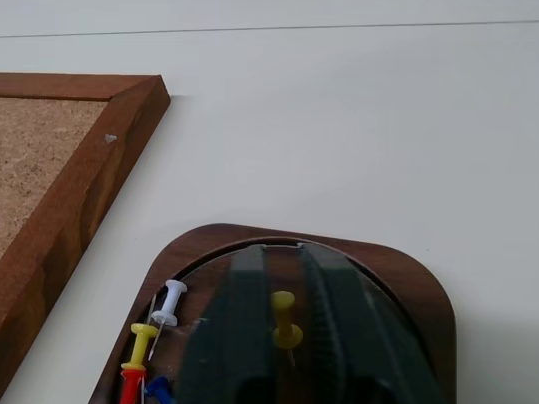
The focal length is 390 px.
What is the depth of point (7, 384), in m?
0.128
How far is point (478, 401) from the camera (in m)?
0.103
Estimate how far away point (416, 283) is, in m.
0.115
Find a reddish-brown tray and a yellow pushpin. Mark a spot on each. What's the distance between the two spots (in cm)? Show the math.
Reddish-brown tray: at (408, 271), depth ≈ 11.7 cm
Yellow pushpin: at (285, 319), depth ≈ 10.0 cm
Difference in the image plane ≈ 4.0 cm
Depth difference = 11.7 - 10.0 = 1.7 cm
Total distance = sqrt(difference in the image plane^2 + depth difference^2) = sqrt(4.0^2 + 1.7^2) = 4.3 cm
